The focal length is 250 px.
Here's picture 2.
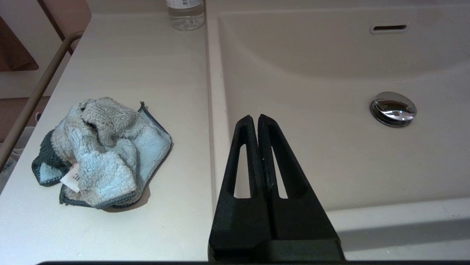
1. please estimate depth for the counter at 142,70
39 centimetres.
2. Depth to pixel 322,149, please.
34 centimetres.
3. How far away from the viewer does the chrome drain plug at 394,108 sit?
39 centimetres.
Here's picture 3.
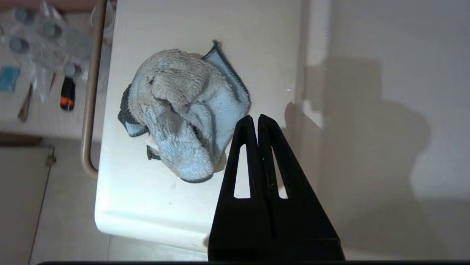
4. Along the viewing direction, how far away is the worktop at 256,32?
27 centimetres.
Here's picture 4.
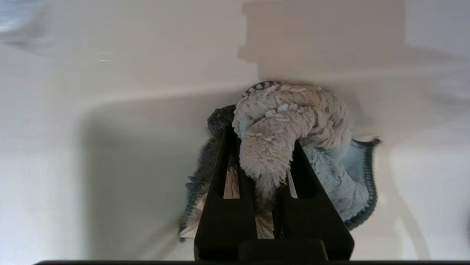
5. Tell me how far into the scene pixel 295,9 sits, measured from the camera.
13 centimetres.
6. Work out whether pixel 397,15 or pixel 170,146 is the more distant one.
Pixel 170,146.
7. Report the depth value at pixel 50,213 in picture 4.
19 centimetres.
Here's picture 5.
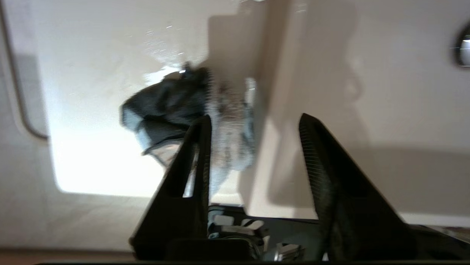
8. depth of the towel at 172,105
25 centimetres.
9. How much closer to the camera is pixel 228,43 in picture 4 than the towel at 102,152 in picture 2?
11 centimetres.
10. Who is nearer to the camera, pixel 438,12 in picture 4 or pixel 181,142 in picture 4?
Pixel 438,12 in picture 4.
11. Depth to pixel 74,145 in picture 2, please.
23 centimetres.
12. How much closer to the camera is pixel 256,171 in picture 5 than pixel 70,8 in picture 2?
24 centimetres.
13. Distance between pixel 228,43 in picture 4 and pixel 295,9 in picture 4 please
4 centimetres.
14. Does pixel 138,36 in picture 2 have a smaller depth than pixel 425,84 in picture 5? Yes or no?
No.
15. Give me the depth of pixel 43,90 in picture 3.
85 centimetres.
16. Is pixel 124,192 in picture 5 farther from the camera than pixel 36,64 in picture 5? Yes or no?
Yes.
